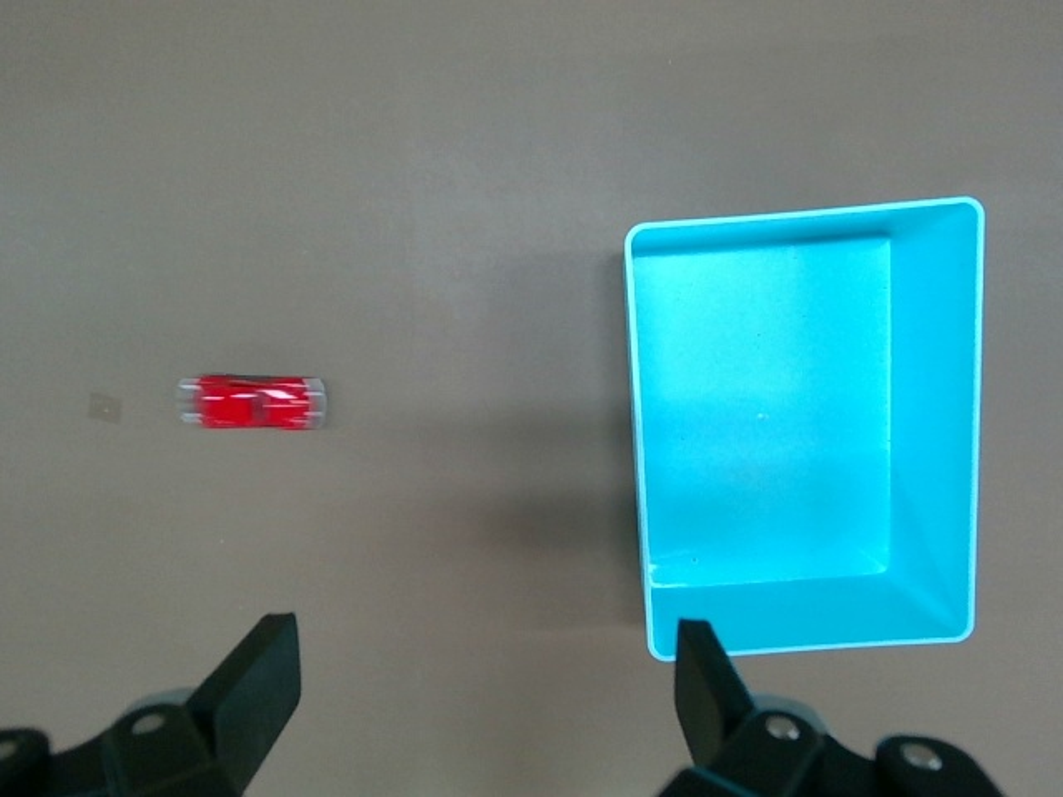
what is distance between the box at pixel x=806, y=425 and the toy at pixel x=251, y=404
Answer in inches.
approx. 18.8 in
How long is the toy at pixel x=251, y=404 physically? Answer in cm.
approx. 13.0 cm
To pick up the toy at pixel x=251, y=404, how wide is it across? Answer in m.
approx. 0.045 m
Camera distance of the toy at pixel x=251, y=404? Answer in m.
approx. 0.551 m
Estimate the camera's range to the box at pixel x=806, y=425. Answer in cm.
approx. 54.9 cm
